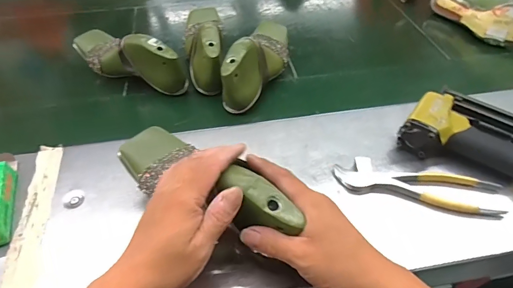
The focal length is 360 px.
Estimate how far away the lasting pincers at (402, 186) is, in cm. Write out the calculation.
Opposite edges: (335, 178), (505, 210)
Physical size: about 20.8 cm
Apparent size = sqrt((505 - 335)^2 + (210 - 178)^2) = 173 px
Distance from the camera = focal length * physical size / apparent size = 360 * 20.8 / 173 = 43.3 cm
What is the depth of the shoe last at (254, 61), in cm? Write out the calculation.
Opposite edges: (286, 27), (222, 100)
Physical size: about 16.8 cm
Apparent size = sqrt((286 - 222)^2 + (100 - 27)^2) = 97 px
Distance from the camera = focal length * physical size / apparent size = 360 * 16.8 / 97 = 62.4 cm
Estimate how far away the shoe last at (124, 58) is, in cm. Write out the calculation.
Opposite edges: (72, 46), (188, 80)
Physical size: about 21.0 cm
Apparent size = sqrt((188 - 72)^2 + (80 - 46)^2) = 121 px
Distance from the camera = focal length * physical size / apparent size = 360 * 21.0 / 121 = 62.5 cm
